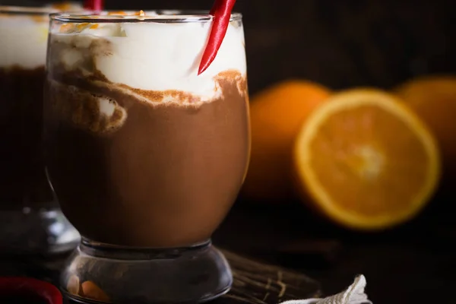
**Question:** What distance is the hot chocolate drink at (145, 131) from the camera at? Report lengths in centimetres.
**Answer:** approx. 44.7 cm

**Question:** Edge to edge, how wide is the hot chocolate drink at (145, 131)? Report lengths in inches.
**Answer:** approx. 3.1 in

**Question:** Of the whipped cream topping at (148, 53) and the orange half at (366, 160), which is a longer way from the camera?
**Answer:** the orange half

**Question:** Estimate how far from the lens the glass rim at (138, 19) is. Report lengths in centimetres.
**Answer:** approx. 44.1 cm

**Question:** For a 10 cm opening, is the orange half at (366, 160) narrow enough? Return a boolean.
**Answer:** true

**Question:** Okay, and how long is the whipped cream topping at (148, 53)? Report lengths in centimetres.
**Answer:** approx. 7.4 cm

